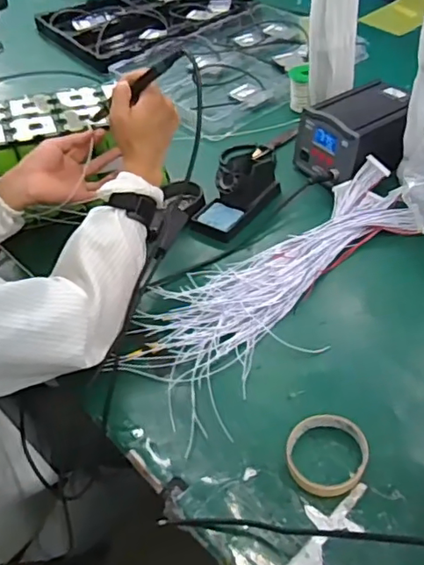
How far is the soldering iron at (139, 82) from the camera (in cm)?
69.8
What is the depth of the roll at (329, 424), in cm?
57.7
